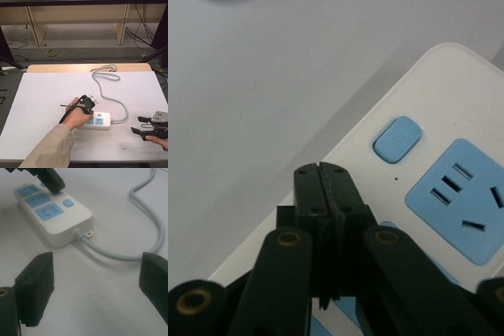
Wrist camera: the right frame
length (the blue button at (x=398, y=139)) (centimetres) = 1.9
width across the blue button at (x=398, y=139) (centimetres) = 1.2
the blue button at (x=398, y=139) distance from lens (centimetres) = 11.5
